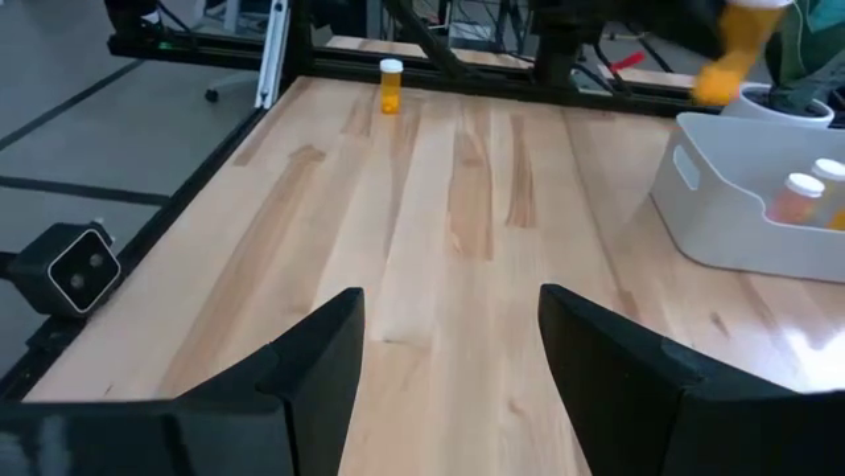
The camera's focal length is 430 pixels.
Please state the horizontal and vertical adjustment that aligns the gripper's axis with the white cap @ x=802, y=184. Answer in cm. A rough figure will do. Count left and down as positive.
-31, 3
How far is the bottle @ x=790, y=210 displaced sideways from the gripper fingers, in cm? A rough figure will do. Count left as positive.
-32
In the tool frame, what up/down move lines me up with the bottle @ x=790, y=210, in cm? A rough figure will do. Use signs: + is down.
6
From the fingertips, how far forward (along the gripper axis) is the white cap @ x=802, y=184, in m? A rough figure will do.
0.26
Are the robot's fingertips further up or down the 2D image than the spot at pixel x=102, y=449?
up
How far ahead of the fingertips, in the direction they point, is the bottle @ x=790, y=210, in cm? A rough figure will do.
26
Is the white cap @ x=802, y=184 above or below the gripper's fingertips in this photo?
above
